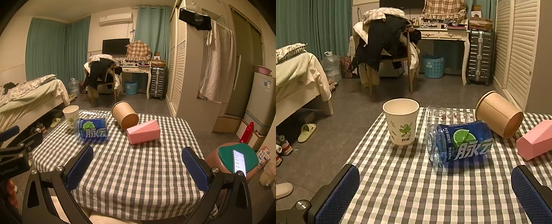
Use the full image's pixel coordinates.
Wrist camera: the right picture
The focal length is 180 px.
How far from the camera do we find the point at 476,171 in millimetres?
293

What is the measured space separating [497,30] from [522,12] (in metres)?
0.887

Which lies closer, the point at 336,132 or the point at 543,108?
the point at 543,108

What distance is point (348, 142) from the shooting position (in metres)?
1.212

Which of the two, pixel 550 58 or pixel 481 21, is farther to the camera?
pixel 481 21

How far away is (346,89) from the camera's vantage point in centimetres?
221.8

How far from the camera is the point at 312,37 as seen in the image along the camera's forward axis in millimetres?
2949

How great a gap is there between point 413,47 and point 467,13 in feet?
3.548

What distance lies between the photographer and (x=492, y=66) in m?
2.402

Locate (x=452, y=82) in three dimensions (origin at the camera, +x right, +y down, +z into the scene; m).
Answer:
(0.509, -0.398, 2.356)

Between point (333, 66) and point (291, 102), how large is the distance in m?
1.490

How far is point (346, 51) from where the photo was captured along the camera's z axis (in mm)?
2962

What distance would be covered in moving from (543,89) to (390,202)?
123.6 cm

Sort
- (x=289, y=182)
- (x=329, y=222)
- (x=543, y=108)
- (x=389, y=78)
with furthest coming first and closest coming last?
(x=389, y=78) > (x=543, y=108) > (x=289, y=182) > (x=329, y=222)

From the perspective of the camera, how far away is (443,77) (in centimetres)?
255.6

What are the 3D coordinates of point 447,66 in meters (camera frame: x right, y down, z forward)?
(0.466, -0.661, 2.551)

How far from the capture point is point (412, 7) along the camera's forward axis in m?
2.336
